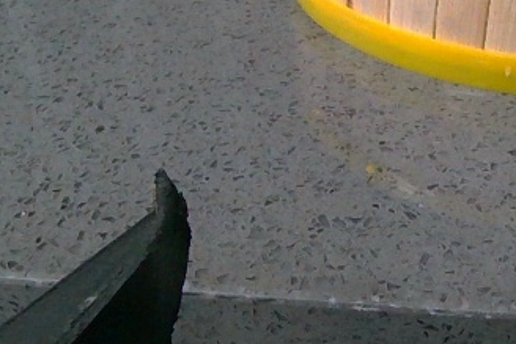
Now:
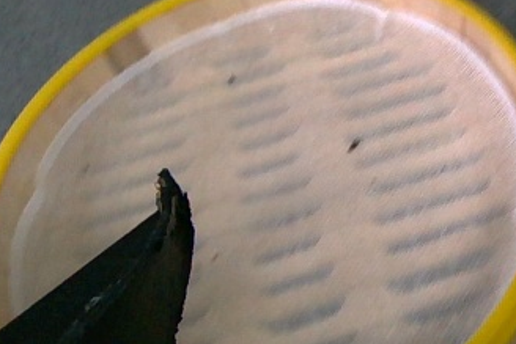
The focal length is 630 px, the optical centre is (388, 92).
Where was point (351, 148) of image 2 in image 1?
out of view
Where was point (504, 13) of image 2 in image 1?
out of view
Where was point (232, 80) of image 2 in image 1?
out of view
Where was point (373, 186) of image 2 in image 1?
out of view
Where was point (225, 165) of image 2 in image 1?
out of view
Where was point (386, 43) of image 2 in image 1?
out of view
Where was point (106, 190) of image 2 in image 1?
out of view
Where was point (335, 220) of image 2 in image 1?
out of view
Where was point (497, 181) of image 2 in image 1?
out of view
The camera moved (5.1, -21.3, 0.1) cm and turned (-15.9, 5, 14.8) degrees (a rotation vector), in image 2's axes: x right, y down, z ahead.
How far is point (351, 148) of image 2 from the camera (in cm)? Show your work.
Same point in image 1: out of view, so can't triangulate
Depth ≈ 27.8 cm
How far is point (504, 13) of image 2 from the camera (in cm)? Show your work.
Same point in image 1: out of view, so can't triangulate
Depth ≈ 36.5 cm
